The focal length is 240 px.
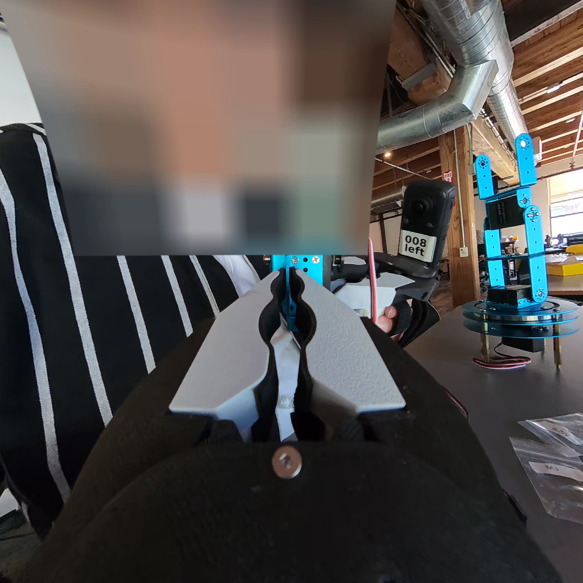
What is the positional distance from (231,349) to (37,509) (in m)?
0.20

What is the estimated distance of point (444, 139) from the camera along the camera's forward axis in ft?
10.23

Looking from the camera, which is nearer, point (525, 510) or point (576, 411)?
point (525, 510)

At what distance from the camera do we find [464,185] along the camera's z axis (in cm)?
304.6

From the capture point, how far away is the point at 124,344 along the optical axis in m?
0.20

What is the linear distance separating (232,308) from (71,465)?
0.18 metres

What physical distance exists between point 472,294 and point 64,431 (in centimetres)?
387.9

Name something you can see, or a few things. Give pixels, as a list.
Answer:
- blue bracket (291,302)

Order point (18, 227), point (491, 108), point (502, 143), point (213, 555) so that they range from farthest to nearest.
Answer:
point (502, 143) > point (491, 108) > point (18, 227) > point (213, 555)

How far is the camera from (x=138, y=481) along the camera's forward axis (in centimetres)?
4.7

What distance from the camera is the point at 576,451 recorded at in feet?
0.62

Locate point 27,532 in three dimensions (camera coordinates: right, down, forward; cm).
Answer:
(-112.9, 103.2, 104.7)

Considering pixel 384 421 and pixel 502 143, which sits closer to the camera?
pixel 384 421

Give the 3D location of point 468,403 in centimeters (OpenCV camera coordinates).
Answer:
(19.4, 12.2, 26.7)

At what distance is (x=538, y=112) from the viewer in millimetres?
4307

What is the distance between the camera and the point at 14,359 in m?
0.17

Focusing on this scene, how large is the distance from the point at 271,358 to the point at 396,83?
3.98 meters

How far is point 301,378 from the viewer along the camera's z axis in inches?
3.01
